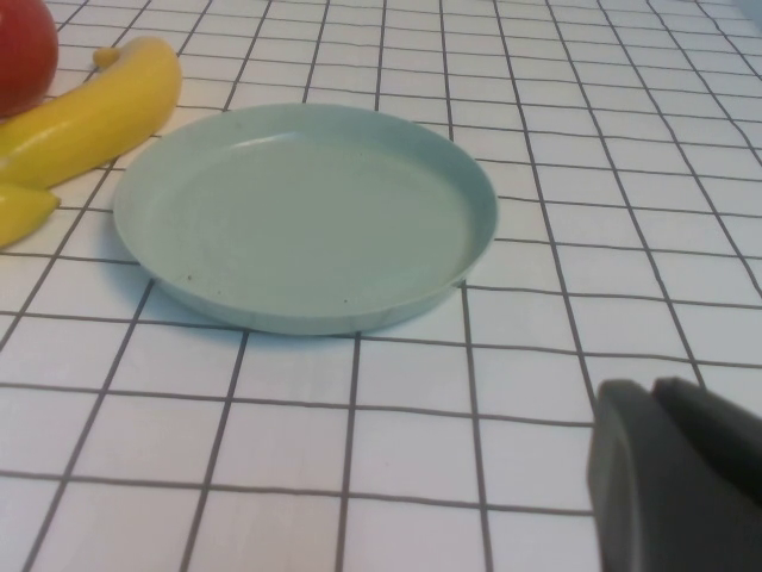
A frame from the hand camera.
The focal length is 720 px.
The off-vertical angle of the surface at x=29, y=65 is 2°.
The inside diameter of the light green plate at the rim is 7.1 inches.
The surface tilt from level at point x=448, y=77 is 0°.
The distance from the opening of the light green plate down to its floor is 0.6 inches.
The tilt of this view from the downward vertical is 49°.
